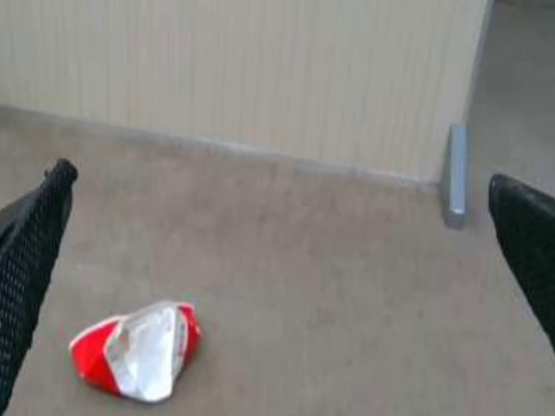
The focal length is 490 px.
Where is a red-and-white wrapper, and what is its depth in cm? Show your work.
Position in the image: (132, 355)
Opposite edges: (81, 376), (199, 339)
Size in the image = √((199 - 81)² + (376 - 339)²) = 124 px
True size ≈ 14.7 cm
Depth = focal length · true size / size in the image = 490 · 14.7 / 124 = 58.1 cm
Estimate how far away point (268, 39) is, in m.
1.021
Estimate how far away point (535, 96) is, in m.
1.668
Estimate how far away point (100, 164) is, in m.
1.004
